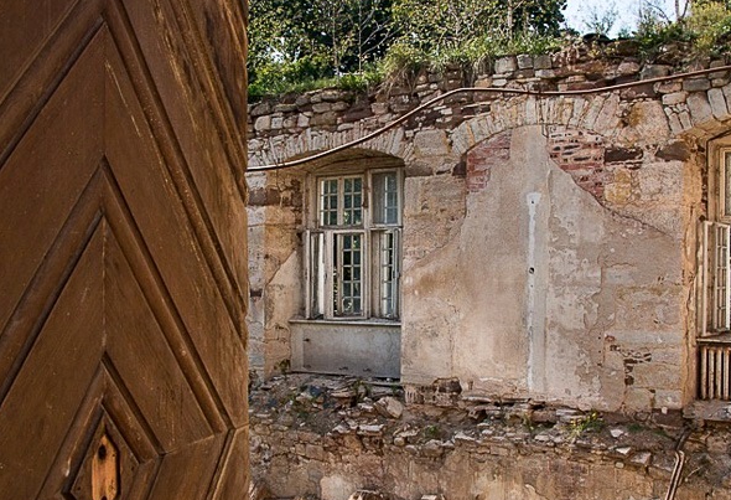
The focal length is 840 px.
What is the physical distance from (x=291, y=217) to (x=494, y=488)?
155 inches

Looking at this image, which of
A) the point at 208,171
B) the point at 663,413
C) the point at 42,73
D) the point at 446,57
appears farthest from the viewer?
the point at 446,57

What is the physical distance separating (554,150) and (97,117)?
6893 millimetres

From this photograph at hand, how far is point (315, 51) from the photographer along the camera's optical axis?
60.0 feet

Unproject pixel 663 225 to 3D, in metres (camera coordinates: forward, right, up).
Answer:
(7.23, 2.55, 0.21)

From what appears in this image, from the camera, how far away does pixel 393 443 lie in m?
8.01

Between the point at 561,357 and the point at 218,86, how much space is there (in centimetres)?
640

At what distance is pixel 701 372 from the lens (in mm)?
7432

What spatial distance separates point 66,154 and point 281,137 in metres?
8.37

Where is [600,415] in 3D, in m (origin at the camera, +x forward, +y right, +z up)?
(7.45, 2.10, -1.47)

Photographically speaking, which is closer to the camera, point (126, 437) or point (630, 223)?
point (126, 437)

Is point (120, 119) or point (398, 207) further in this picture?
point (398, 207)

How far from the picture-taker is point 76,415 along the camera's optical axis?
1196 mm

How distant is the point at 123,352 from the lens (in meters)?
1.30

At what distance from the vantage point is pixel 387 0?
18.7 metres

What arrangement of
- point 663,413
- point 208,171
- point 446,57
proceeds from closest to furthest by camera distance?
point 208,171 → point 663,413 → point 446,57

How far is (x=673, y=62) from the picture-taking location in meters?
7.44

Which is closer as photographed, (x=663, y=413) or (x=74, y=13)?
(x=74, y=13)

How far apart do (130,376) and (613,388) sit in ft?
22.0

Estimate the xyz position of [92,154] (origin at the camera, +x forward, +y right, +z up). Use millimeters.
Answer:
(1238, -400, 139)

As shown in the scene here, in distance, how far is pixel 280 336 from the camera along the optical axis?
9715 mm

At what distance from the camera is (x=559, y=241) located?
7.69 metres

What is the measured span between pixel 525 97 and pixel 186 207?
6.84 m
